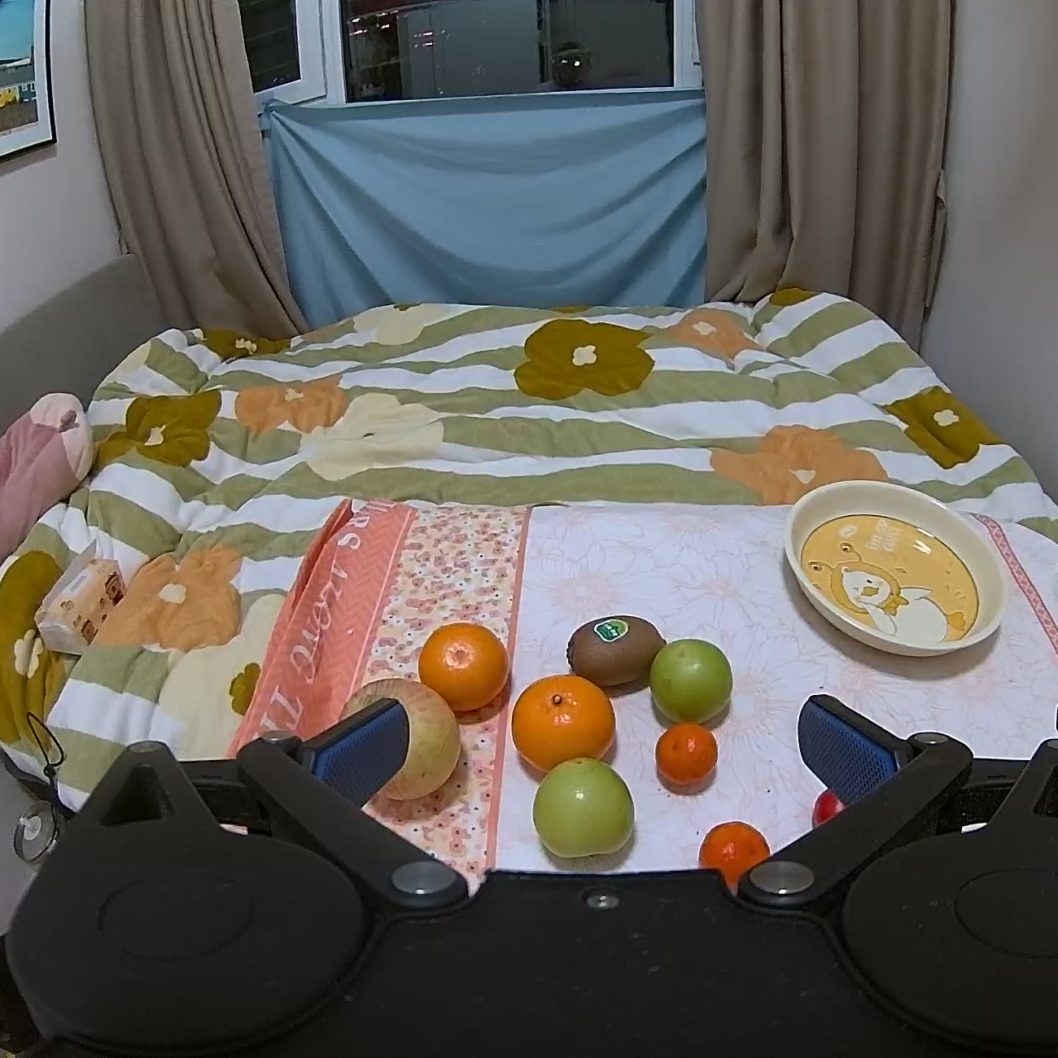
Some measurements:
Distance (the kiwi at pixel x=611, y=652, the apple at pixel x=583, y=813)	11.8 cm
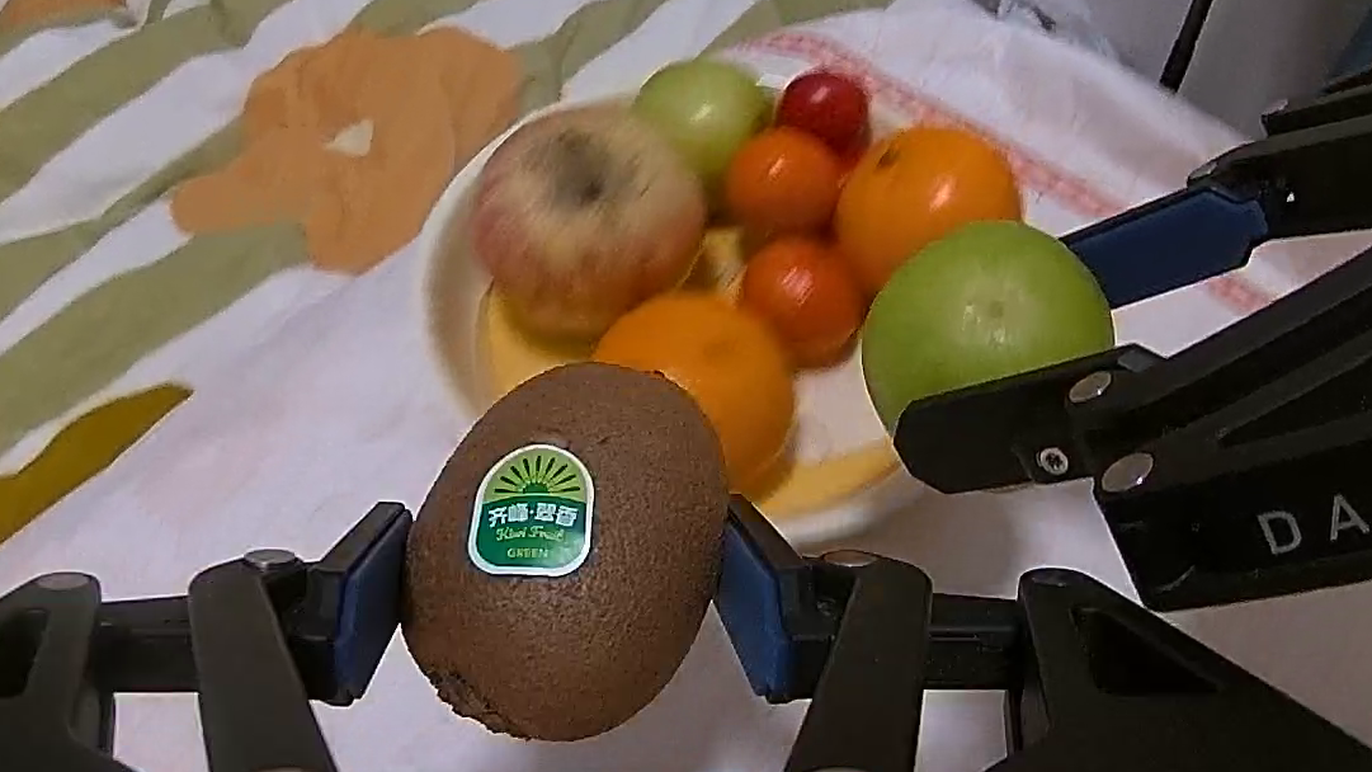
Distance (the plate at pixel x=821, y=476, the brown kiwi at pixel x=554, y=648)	16.5 cm
